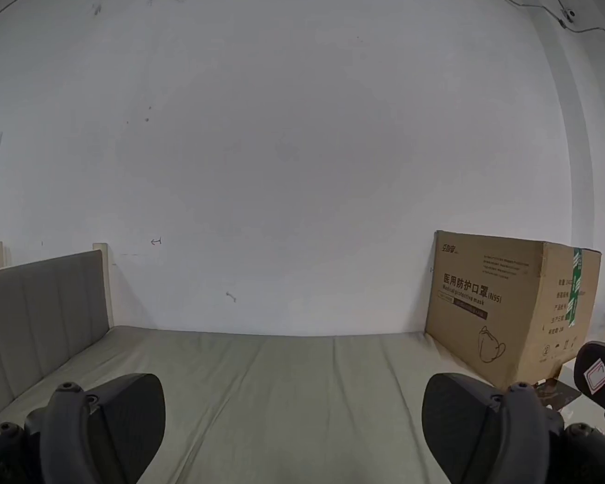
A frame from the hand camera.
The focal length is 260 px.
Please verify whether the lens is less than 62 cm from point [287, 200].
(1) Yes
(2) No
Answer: (2) No
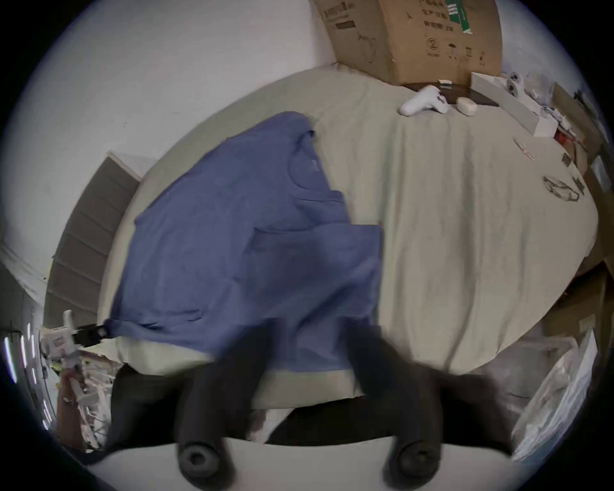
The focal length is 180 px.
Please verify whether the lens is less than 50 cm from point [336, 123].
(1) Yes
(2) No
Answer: (1) Yes
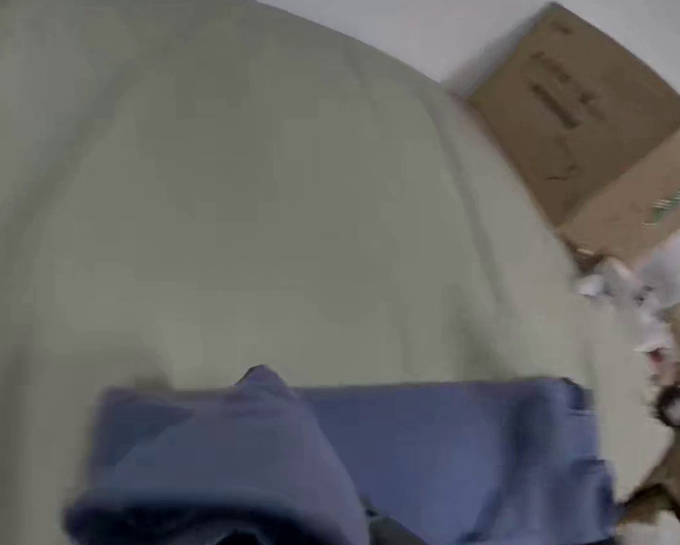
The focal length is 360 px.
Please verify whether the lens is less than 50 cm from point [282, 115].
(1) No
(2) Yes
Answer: (2) Yes
